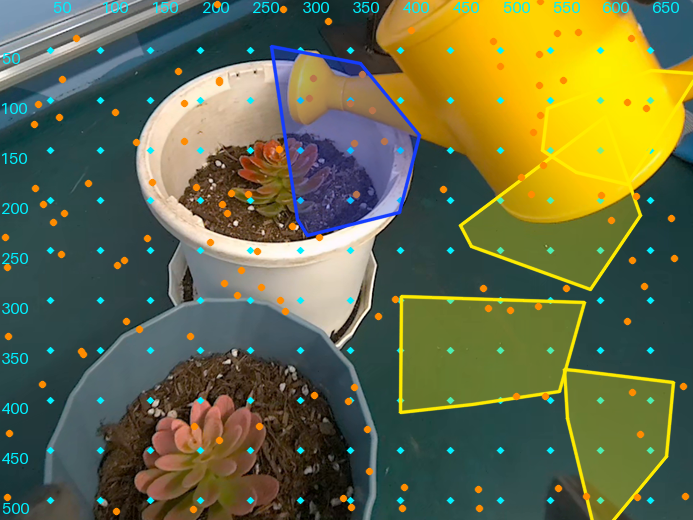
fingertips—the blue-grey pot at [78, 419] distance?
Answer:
0.165m
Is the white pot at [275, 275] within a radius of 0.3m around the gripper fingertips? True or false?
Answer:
true
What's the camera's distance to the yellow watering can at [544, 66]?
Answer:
0.195m
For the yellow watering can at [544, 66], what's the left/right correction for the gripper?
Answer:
right by 0.093m
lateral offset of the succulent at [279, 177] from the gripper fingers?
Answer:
left by 0.022m
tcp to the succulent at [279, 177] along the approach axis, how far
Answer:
0.228m
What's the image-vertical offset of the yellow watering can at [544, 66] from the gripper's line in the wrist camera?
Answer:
up by 0.047m
